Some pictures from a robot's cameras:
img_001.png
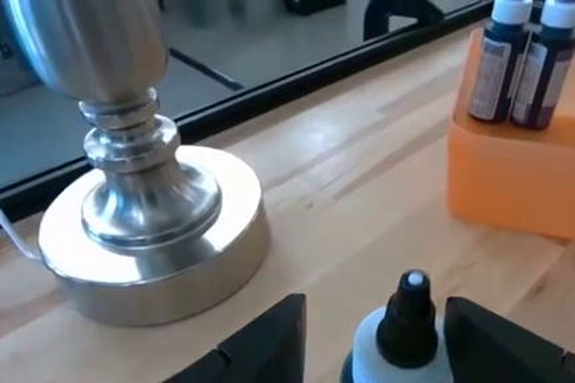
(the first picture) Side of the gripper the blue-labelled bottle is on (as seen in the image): right
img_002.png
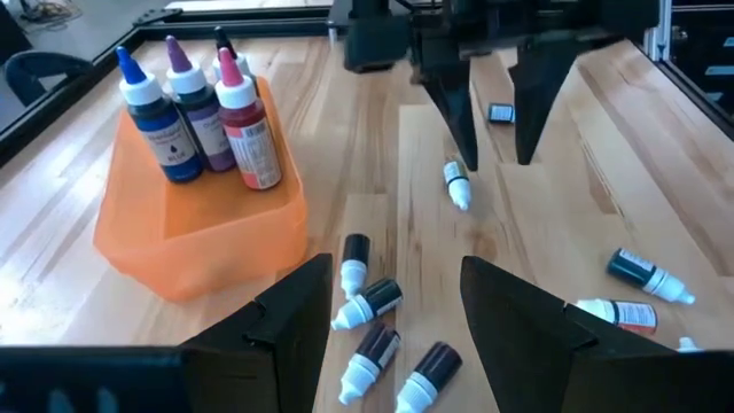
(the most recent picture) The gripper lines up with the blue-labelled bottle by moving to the left.
